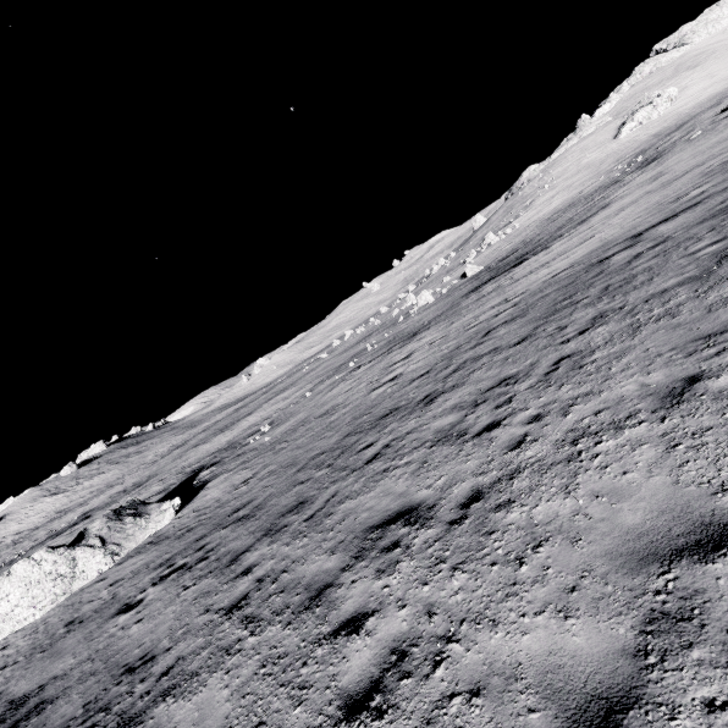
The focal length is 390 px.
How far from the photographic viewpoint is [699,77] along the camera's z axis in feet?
214

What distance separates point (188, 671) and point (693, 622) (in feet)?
22.2

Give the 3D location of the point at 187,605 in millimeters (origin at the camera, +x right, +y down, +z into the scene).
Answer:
(-3822, 5217, 8463)

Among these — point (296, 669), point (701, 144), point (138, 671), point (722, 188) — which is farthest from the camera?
point (701, 144)

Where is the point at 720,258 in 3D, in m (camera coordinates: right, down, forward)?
(7.33, -2.18, 8.16)

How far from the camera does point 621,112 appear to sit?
7253 centimetres

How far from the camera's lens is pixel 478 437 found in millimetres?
7393

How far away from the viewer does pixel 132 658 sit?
7732 mm

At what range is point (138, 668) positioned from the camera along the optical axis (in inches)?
284

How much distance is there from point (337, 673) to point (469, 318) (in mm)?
16522

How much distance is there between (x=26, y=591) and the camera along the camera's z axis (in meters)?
14.6

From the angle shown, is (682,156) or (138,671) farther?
(682,156)

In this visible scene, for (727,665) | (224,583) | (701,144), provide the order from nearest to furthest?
(727,665), (224,583), (701,144)

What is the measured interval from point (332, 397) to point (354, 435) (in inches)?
394

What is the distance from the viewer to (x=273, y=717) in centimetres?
441

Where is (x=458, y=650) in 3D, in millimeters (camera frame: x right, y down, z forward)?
(912, 2769, 3841)

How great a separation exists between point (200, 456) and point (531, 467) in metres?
33.3

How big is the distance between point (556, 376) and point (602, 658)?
17.8 feet

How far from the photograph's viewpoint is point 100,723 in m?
6.30

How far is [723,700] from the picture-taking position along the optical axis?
8.24 ft

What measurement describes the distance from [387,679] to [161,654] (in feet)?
18.1

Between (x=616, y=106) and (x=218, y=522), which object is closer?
(x=218, y=522)

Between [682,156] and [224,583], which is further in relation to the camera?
[682,156]
